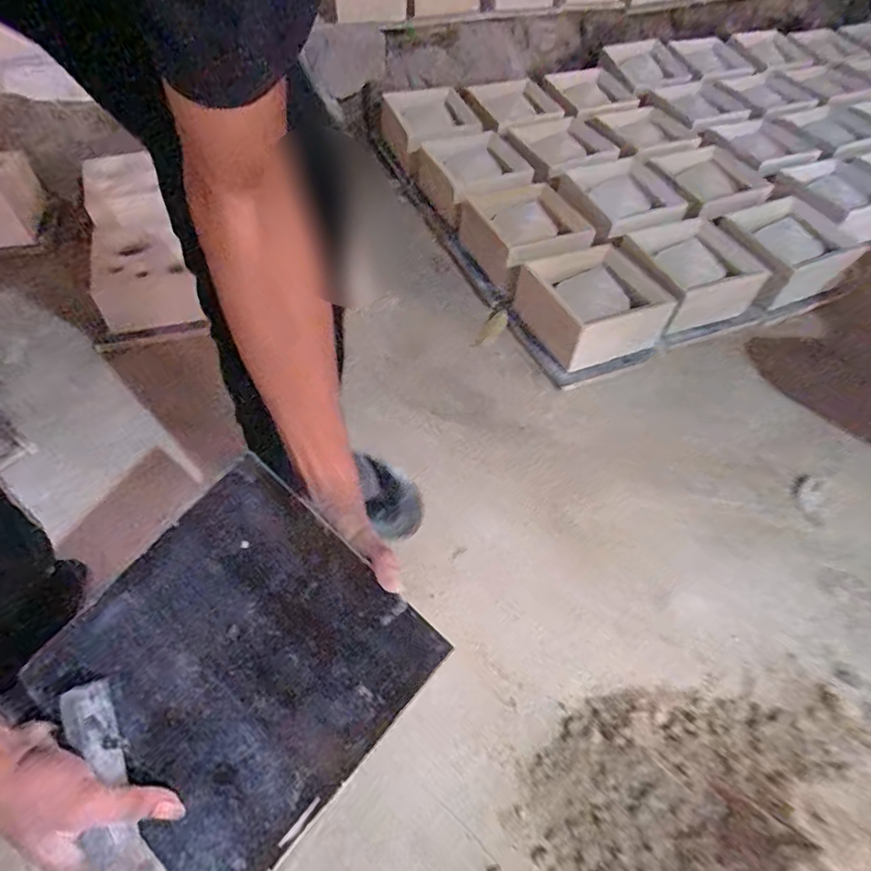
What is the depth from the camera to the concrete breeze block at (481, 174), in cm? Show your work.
Edge pixels: (423, 195), (509, 144)
Real size parallel to the image plane ~ 23.3 cm
Apparent size = sqrt((509 - 423)**2 + (195 - 144)**2) = 100 px
Focal length ~ 510 px
Depth = focal length * real size / apparent size = 510 * 23.3 / 100 = 118.8 cm
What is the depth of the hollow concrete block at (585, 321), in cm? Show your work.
Edge pixels: (525, 327), (657, 283)
Real size parallel to the image plane ~ 26.0 cm
Apparent size = sqrt((657 - 525)**2 + (327 - 283)**2) = 139 px
Depth = focal length * real size / apparent size = 510 * 26.0 / 139 = 95.4 cm
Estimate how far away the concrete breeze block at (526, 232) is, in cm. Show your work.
Edge pixels: (470, 256), (565, 200)
Real size parallel to the image plane ~ 23.2 cm
Apparent size = sqrt((565 - 470)**2 + (256 - 200)**2) = 110 px
Depth = focal length * real size / apparent size = 510 * 23.2 / 110 = 107.6 cm
